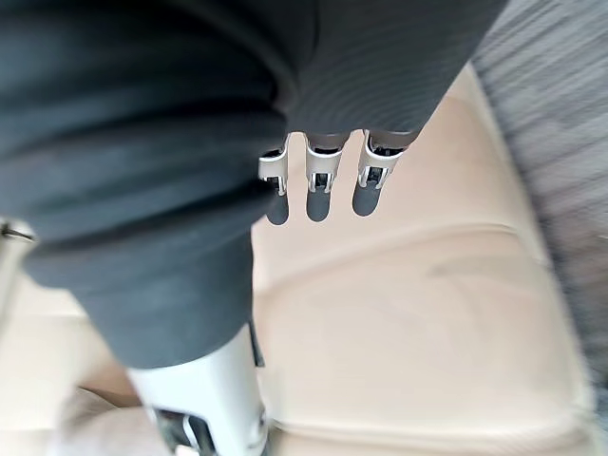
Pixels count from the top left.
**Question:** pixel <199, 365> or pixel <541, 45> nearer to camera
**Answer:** pixel <199, 365>

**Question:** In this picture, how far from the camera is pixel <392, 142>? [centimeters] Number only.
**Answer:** 11.6

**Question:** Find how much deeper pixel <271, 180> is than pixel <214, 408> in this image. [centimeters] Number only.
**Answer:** 6.6

